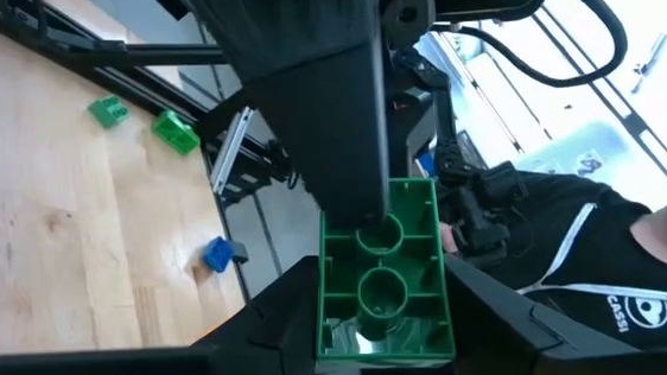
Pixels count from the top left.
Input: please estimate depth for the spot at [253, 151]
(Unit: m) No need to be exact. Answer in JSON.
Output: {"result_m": 0.8}
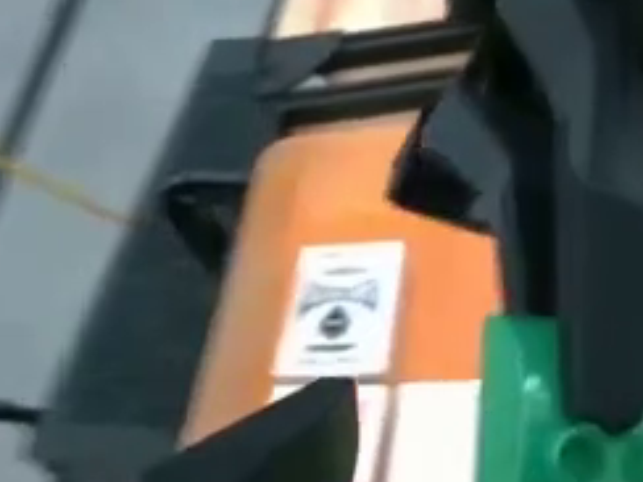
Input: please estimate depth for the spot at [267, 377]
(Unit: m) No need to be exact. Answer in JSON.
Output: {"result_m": 0.5}
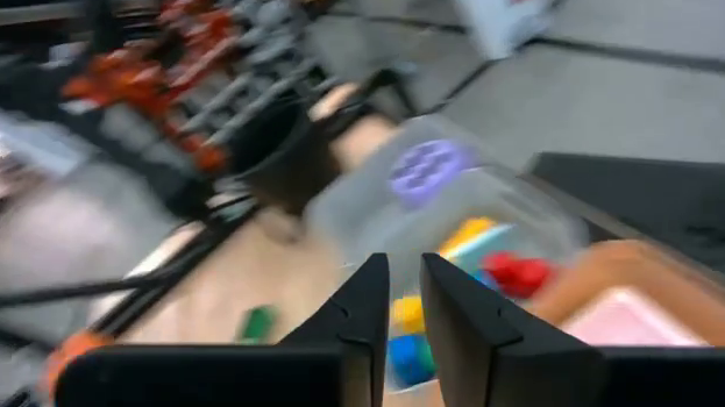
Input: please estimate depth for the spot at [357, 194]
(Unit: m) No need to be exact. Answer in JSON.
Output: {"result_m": 0.5}
